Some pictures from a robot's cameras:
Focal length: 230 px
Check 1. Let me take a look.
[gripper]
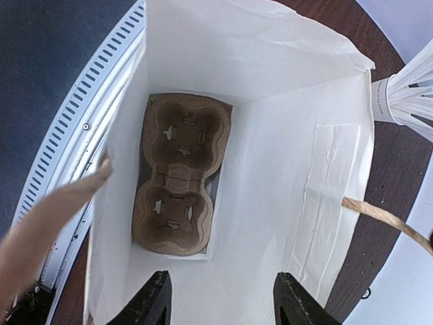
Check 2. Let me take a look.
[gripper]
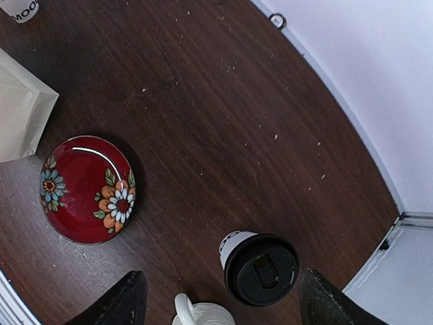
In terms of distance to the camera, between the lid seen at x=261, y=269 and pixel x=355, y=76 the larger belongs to pixel x=355, y=76.
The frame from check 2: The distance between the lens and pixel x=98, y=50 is 34 cm.
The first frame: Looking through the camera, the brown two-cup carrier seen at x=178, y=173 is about 30 cm away.
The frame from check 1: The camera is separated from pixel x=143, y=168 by 30 cm.
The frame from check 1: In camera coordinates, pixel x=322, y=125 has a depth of 13 cm.
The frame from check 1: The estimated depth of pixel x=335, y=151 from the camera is 12 cm.
